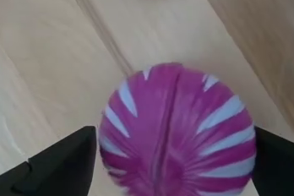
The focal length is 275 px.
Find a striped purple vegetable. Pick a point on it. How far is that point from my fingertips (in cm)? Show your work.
Where the fingertips would meet: pixel (172, 140), depth ~ 11.0 cm
Striped purple vegetable: pixel (177, 139), depth ~ 8.0 cm
Ahead = object depth - fingertip depth = 8.0 - 11.0 = -3.0 cm
Right of the fingertips ~ -0.1 cm
Down from the fingertips ~ -0.6 cm
Total distance = sqrt(ahead**2 + right**2 + down**2) = sqrt((-3.0)**2 + (-0.1)**2 + (-0.6)**2) = 3.1 cm
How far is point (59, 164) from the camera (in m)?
0.073
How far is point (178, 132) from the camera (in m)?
0.081
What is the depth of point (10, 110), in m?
0.142
